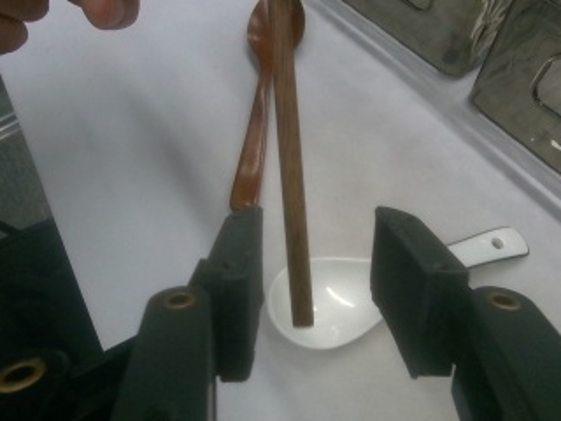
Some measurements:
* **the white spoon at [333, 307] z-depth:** 17.5cm
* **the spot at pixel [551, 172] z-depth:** 21.3cm
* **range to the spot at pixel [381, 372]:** 17.3cm
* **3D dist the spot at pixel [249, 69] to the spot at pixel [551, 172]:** 20.0cm
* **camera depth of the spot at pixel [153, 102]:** 26.1cm
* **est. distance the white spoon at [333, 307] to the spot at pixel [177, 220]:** 10.1cm
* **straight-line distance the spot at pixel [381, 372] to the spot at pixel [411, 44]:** 21.2cm
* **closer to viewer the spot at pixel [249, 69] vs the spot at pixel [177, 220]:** the spot at pixel [177, 220]
